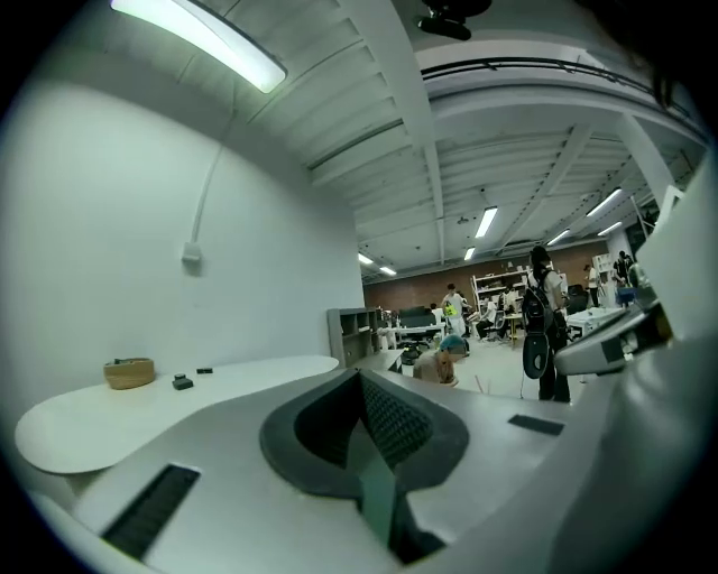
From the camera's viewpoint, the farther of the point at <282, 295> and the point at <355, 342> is the point at <355, 342>.
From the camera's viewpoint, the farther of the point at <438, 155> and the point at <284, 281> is the point at <438, 155>.
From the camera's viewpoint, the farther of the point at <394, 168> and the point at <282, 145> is the point at <394, 168>.
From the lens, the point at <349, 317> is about 1.79 m away.
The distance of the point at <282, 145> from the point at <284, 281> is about 1.36 m.
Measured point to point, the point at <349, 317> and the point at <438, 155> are 2.15 m apart.
